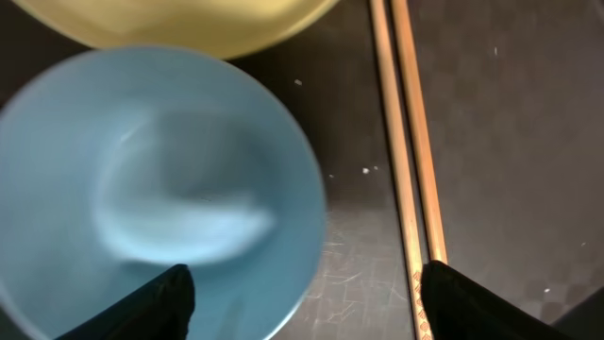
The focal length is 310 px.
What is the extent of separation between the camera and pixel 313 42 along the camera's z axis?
0.150 m

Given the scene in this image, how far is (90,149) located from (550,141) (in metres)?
0.232

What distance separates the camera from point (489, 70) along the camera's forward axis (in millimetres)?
156

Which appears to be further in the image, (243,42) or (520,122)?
(520,122)

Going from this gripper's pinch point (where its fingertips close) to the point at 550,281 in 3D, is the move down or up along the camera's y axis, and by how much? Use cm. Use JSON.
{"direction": "down", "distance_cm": 2.9}

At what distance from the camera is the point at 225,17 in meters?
0.143

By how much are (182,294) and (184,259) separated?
6.7cm

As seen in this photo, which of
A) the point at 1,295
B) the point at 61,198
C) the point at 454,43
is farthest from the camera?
the point at 454,43

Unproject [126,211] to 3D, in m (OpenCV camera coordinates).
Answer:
(-0.088, 0.020, 0.151)

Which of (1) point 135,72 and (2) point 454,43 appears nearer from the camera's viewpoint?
(1) point 135,72

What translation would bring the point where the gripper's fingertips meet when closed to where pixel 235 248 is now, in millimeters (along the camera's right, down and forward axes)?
(-34, 6, 60)

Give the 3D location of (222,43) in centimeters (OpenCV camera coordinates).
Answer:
(-3.8, -5.8, 13.9)

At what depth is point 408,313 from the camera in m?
0.166

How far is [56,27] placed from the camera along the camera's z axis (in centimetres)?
12.3

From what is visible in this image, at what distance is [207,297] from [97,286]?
0.152 ft

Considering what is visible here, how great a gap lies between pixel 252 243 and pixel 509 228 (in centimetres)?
13.8

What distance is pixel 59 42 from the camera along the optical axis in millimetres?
142

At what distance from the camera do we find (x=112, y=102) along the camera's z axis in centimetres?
13.0

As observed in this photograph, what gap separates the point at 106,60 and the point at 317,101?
8.9 centimetres

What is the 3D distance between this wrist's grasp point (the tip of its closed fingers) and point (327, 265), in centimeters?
6.9

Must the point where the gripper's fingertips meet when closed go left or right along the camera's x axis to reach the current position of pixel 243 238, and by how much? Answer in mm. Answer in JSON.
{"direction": "left", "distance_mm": 30}

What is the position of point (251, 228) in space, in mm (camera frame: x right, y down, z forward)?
(-27, 29, 154)

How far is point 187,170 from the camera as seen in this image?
152mm

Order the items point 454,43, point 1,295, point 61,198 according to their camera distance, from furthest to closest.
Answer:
1. point 454,43
2. point 61,198
3. point 1,295

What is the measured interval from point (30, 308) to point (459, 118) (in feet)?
0.657

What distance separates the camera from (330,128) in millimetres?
154

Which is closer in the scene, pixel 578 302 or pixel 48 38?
pixel 48 38
